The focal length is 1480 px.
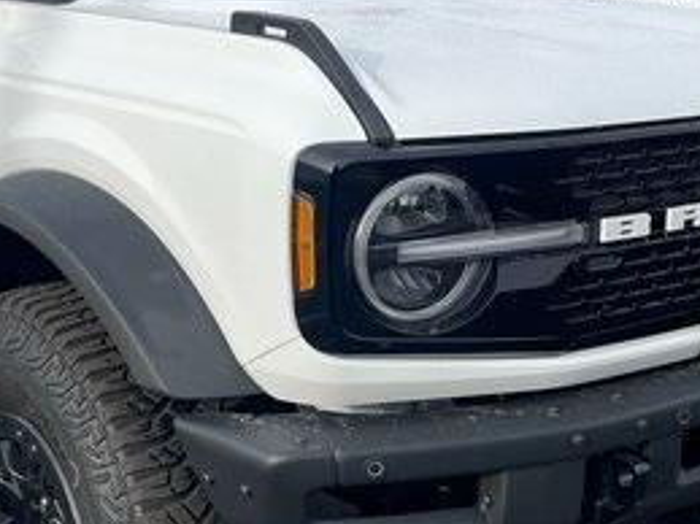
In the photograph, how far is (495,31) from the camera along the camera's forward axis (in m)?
2.75

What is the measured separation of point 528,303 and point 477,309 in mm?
94

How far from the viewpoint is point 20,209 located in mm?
2609

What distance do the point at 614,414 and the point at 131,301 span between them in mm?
798

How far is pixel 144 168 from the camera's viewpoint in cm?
249

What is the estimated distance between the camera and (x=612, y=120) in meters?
2.42

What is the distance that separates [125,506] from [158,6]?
100 cm

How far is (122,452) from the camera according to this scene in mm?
2423

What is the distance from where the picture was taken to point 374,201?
2.22 metres

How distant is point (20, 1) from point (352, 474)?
125 cm

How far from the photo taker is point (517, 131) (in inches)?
91.4

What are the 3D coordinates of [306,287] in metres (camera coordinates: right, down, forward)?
(-0.07, 0.04, 2.21)

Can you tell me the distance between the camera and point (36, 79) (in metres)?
2.79

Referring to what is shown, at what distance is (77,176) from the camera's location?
2672 millimetres

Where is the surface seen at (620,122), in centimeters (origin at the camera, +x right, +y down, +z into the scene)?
(44, -23, 243)

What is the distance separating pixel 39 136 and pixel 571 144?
1.01 metres

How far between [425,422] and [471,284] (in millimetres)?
226

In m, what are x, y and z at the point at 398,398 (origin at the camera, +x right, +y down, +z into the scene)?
(0.07, 0.21, 2.30)
